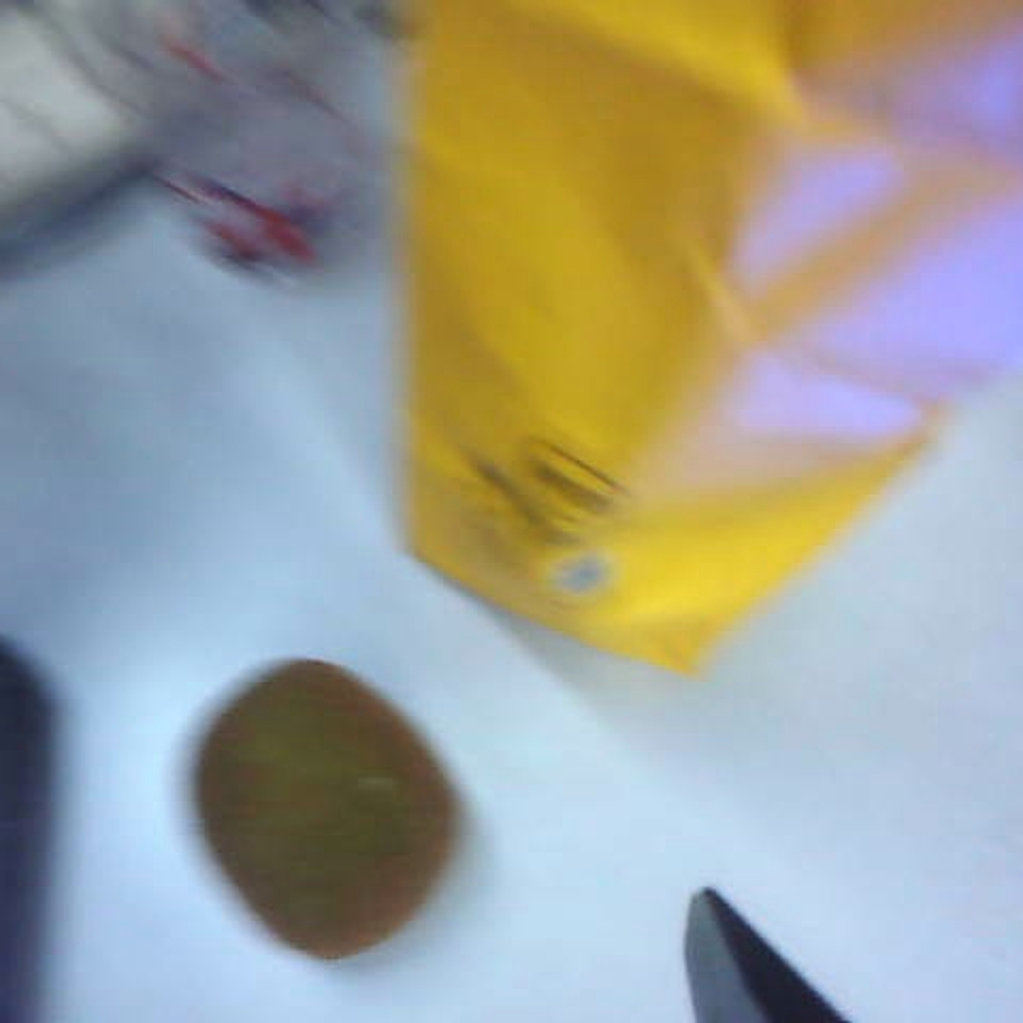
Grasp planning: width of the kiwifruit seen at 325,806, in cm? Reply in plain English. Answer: The real width of the kiwifruit seen at 325,806 is roughly 6.7 cm.
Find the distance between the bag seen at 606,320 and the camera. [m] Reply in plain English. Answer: The bag seen at 606,320 lies at roughly 0.138 m from the camera.
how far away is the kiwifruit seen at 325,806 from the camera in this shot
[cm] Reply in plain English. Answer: Measured from the camera, the kiwifruit seen at 325,806 is 21.9 cm away.
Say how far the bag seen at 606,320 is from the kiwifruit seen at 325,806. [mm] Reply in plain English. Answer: distance from the bag seen at 606,320 to the kiwifruit seen at 325,806 is roughly 132 mm
